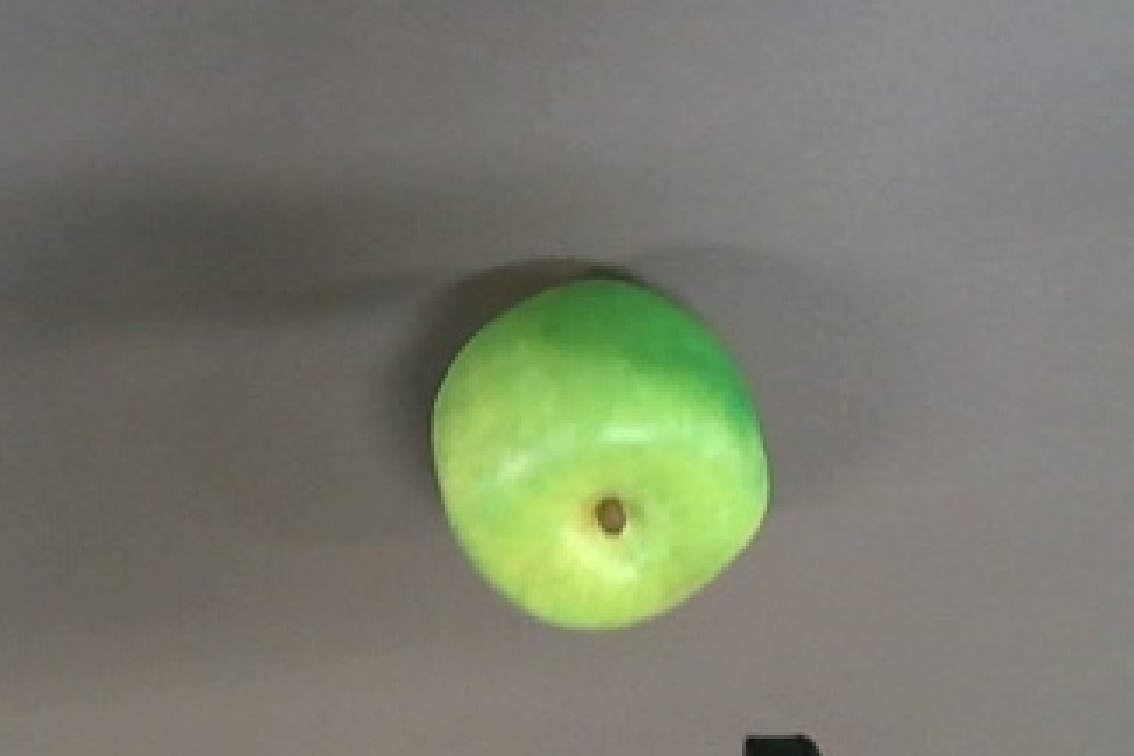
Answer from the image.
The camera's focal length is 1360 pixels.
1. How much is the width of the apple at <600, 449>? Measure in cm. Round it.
approximately 8 cm
